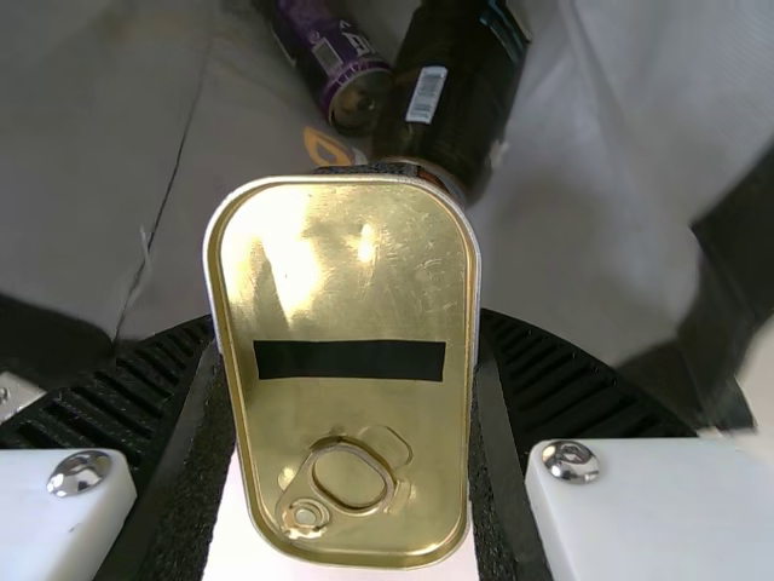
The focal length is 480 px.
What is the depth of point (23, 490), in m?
0.06
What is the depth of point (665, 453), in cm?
6.4
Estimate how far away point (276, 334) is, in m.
0.10
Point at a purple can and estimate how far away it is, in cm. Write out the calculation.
Position in the image: (333, 61)
Opposite edges: (302, 76), (367, 36)
Span in the image = √((367 − 302)² + (76 − 36)²) = 76 px
Actual span ≈ 5.0 cm
Depth = focal length × actual span / span in the image = 480 × 5.0 / 76 = 31.6 cm
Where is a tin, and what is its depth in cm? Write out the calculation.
Position in the image: (351, 292)
Opposite edges: (226, 371), (472, 371)
Span in the image = 472 − 226 = 246 px
Actual span ≈ 5.2 cm
Depth = focal length × actual span / span in the image = 480 × 5.2 / 246 = 10.1 cm
